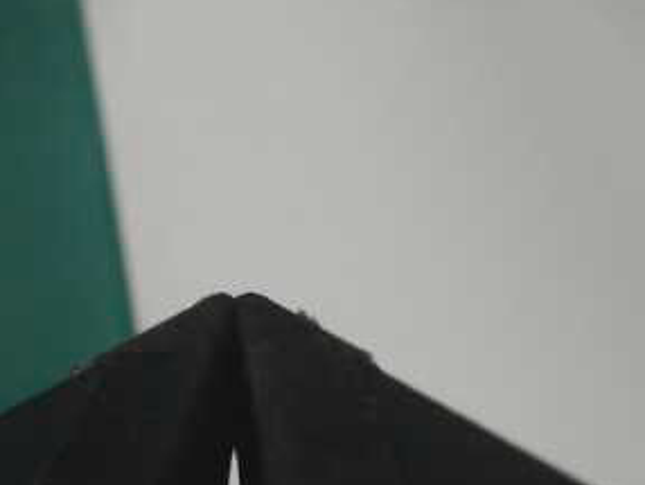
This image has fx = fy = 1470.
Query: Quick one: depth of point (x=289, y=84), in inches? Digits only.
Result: 19.0
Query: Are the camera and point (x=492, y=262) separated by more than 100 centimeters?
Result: No
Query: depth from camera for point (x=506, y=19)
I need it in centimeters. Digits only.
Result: 49.5
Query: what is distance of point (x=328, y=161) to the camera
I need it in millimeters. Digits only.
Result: 455
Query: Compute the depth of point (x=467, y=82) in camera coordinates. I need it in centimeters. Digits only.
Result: 47.6
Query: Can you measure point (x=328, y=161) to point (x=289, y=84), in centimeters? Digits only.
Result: 4.0
